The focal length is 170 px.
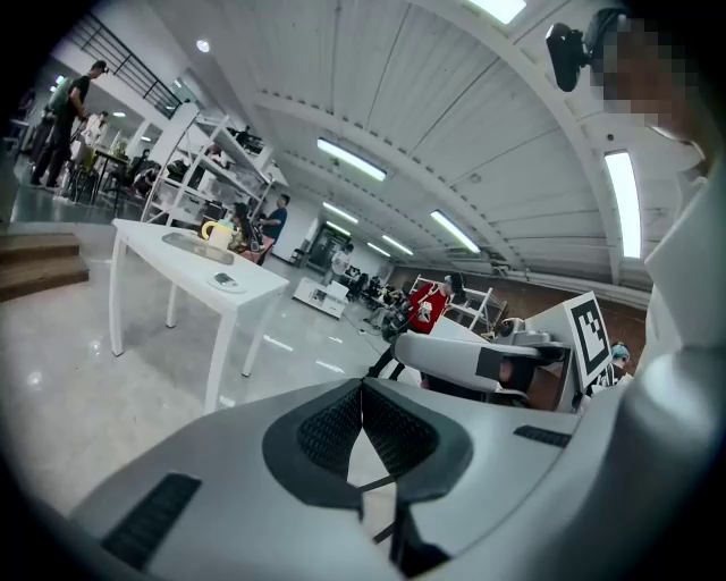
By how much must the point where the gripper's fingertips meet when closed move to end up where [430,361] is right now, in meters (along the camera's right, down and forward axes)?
(0.041, -0.005, 0.002)

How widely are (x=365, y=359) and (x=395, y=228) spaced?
4113 mm

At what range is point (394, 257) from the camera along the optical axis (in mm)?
5430

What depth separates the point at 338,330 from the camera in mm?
2883

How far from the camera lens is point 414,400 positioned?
0.073m

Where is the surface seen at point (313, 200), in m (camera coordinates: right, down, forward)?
(-1.525, -2.970, 5.049)

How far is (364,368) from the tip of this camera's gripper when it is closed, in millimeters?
2195

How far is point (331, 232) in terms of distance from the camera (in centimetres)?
503.6

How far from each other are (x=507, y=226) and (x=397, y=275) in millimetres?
3521

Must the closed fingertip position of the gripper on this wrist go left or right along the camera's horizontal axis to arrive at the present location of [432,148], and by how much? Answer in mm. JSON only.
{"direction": "right", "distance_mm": 920}

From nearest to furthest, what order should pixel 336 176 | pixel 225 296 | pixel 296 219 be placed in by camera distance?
pixel 225 296 → pixel 336 176 → pixel 296 219

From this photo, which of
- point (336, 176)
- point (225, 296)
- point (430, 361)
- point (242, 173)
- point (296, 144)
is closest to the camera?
point (430, 361)

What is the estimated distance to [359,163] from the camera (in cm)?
232.3

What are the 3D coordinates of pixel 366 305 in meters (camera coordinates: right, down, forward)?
(0.183, 0.423, 5.403)

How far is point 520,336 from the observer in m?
0.124

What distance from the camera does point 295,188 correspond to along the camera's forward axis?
195.94 inches

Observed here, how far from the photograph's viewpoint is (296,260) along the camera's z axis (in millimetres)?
5113

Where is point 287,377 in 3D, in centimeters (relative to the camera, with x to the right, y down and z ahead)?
(-60.8, 70.3, 127.9)

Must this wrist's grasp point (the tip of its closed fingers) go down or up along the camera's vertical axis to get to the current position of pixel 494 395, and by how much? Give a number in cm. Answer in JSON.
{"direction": "down", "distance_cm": 2.6}

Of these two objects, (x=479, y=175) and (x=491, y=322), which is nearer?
(x=479, y=175)

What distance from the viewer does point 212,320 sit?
132.2 cm

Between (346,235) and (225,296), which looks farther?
(346,235)

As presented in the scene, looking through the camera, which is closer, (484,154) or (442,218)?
(484,154)

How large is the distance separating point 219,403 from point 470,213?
3.735m

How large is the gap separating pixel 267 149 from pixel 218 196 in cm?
194.6

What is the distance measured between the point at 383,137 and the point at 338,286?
2.610 m

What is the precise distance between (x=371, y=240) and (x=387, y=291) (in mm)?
1972
